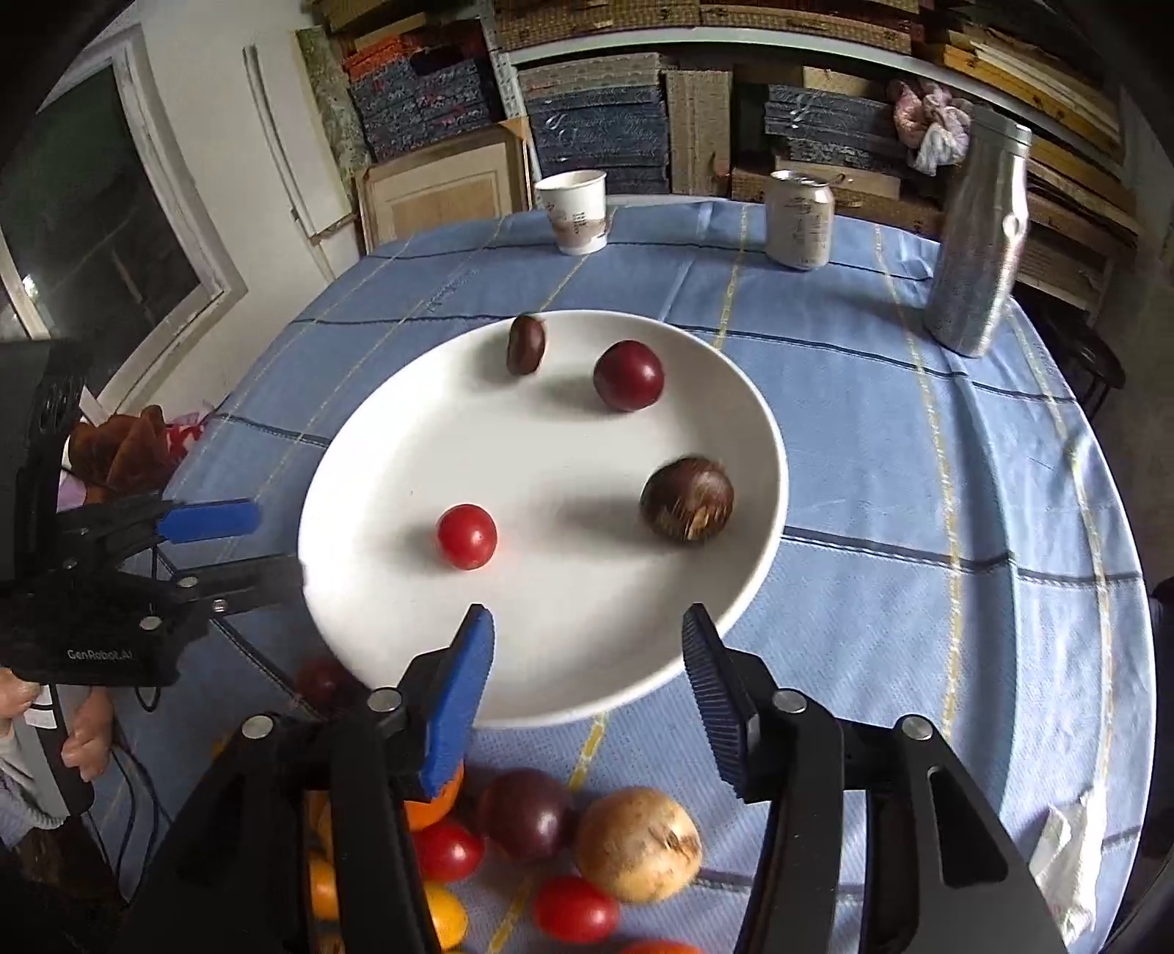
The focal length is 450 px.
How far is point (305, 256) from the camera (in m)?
1.103
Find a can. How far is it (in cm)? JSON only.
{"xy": [800, 203], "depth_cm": 30.0}
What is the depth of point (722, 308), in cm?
33.0
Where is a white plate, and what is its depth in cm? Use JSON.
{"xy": [585, 594], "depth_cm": 20.0}
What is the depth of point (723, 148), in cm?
90.9
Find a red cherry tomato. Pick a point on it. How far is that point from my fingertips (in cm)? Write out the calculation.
Where the fingertips would meet: pixel (593, 625), depth ≈ 12.9 cm
Red cherry tomato: pixel (467, 534), depth ≈ 19.9 cm
Ahead = object depth - fingertip depth = 19.9 - 12.9 = 7.0 cm
Right of the fingertips ≈ -5.7 cm
Down from the fingertips ≈ -2.1 cm
Total distance = sqrt(ahead^2 + right^2 + down^2) = sqrt(7.0^2 + (-5.7)^2 + (-2.1)^2) = 9.3 cm
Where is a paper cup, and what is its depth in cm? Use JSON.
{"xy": [572, 200], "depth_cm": 37.5}
